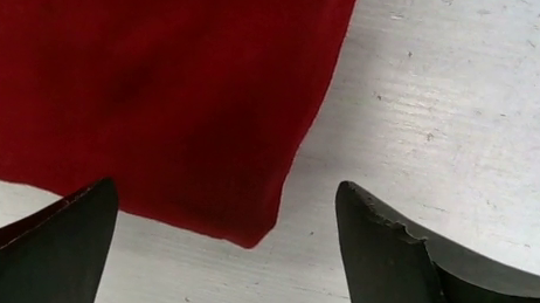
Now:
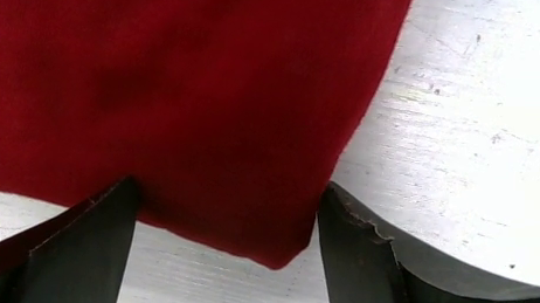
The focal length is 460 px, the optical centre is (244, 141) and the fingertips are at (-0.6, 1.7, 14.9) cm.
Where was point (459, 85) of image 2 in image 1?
[397, 93]
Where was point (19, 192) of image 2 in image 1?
[31, 184]
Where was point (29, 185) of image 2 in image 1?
[40, 178]
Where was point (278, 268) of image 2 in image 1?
[250, 248]
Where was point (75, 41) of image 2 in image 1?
[80, 58]
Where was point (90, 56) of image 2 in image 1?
[92, 70]
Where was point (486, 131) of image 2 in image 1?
[421, 130]
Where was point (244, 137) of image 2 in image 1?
[220, 136]
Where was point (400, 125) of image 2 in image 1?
[349, 125]
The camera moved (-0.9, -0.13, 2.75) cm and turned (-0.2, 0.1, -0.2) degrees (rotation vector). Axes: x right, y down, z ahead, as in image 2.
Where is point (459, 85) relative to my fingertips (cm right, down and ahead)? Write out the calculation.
In image 1: (397, 93)
Lens distortion: small
Without the rotation = (397, 93) rotated by (0.2, -0.1, 0.2) degrees = (396, 92)
Shift in x = 396 - 459 = -63 px
Pixels from centre = 396 - 244 = 152 px
Depth = (focal length * move right - pixels from centre * move ahead) / shift = (460 * (-0.9) - 152 * 2.75) / (-63) = (-414 - 418) / (-63) = -832 / (-63) = 13.2 cm
Right of the camera = (x - centre x) * depth / focal length = (459 - 244) * 13.2 / 460 = 6.2 cm
Down from the camera = (y - centre y) * depth / focal length = (85 - 141) * 13.2 / 460 = -1.6 cm
From the fingertips = (right, down, depth) - fingertips = (6.2, -1.6, 13.2) - (-0.6, 1.7, 14.9) = (6.8, -3.3, -1.7) cm
Would the fingertips close on that exact spot? no
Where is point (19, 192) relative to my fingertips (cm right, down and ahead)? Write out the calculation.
In image 1: (31, 184)
Lens distortion: small
Without the rotation = (31, 184) rotated by (0.2, -0.1, 0.2) degrees = (30, 182)
Shift in x = 30 - 19 = 11 px
Pixels from centre = 30 - 244 = -214 px
Depth = (focal length * move right - pixels from centre * move ahead) / shift = (460 * (-0.9) - (-214) * 2.75) / 11 = (-414 - (-588.5)) / 11 = 174.5 / 11 = 15.9 cm
Right of the camera = (x - centre x) * depth / focal length = (19 - 244) * 15.9 / 460 = -7.8 cm
Down from the camera = (y - centre y) * depth / focal length = (192 - 141) * 15.9 / 460 = 1.8 cm
From the fingertips = (right, down, depth) - fingertips = (-7.8, 1.8, 15.9) - (-0.6, 1.7, 14.9) = (-7.2, 0.1, 1.0) cm
Would the fingertips close on that exact spot? no
